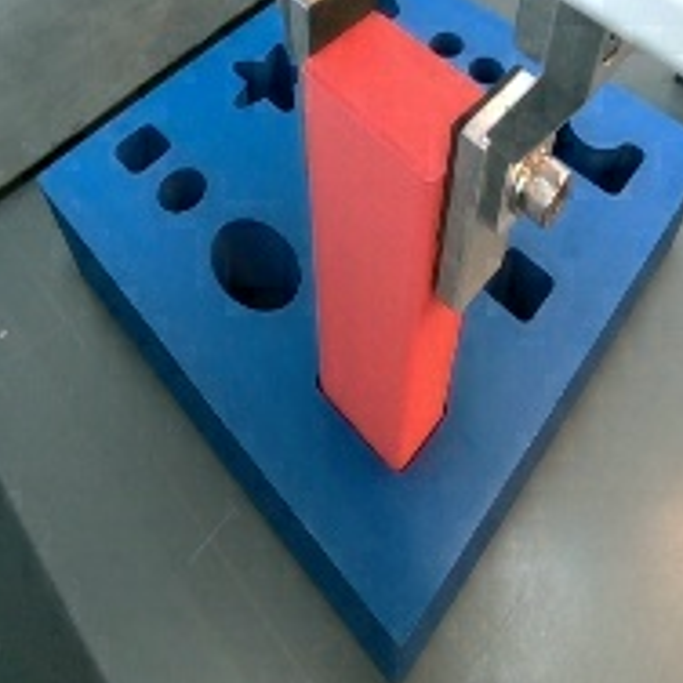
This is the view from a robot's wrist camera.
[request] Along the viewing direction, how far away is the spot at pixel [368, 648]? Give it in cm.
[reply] The camera is 20.7 centimetres from the spot at pixel [368, 648].
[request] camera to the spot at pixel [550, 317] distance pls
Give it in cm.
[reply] It's roughly 22.0 centimetres from the lens.
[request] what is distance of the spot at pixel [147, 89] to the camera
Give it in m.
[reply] It's 0.375 metres away.
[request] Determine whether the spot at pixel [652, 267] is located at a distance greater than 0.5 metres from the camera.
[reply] No
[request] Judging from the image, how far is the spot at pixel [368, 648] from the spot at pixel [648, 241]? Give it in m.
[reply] Close to 0.168 metres.
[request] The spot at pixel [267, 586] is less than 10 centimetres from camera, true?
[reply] No
